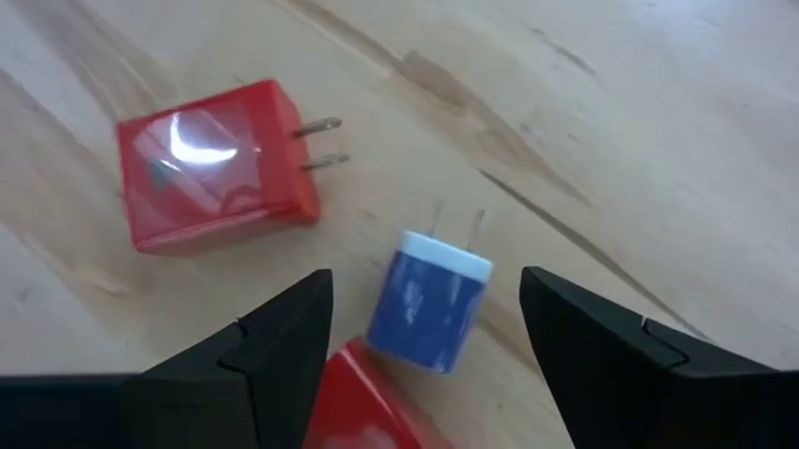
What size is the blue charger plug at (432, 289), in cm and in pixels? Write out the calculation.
Actual span ≈ 3.8 cm
Endpoints: (406, 359), (450, 245)
Span in pixels = √((450 − 406)² + (359 − 245)²) = 122 px
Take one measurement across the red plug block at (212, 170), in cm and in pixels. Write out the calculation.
Actual span ≈ 6.0 cm
Endpoints: (124, 192), (306, 147)
Span in pixels = √((306 − 124)² + (192 − 147)²) = 187 px
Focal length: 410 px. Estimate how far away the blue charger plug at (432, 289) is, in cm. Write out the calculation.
Distance from the camera = focal length × actual span ÷ span in pixels = 410 × 3.8 ÷ 122 = 12.8 cm
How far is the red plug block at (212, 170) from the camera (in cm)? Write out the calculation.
Distance from the camera = focal length × actual span ÷ span in pixels = 410 × 6.0 ÷ 187 = 13.2 cm
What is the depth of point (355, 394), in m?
0.124
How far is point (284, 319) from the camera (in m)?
0.076
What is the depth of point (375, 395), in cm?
12.3
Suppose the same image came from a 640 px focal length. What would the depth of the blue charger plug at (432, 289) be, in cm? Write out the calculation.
Distance from the camera = focal length × actual span ÷ span in pixels = 640 × 3.8 ÷ 122 = 19.9 cm
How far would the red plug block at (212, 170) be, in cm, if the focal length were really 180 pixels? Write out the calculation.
Distance from the camera = focal length × actual span ÷ span in pixels = 180 × 6.0 ÷ 187 = 5.8 cm
